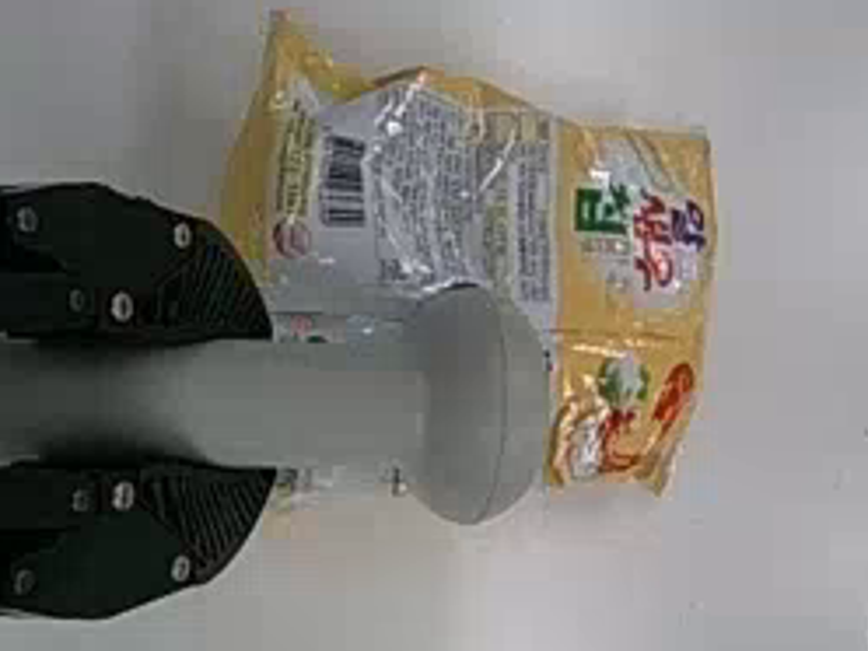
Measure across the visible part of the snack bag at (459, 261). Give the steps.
Physical size ≈ 21.4 cm
Edges: (225, 194), (702, 332)
Size in the image = sqrt((702 - 225)^2 + (332 - 194)^2) = 497 px
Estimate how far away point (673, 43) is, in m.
0.42
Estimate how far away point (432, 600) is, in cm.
35.3
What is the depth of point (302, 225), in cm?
25.8
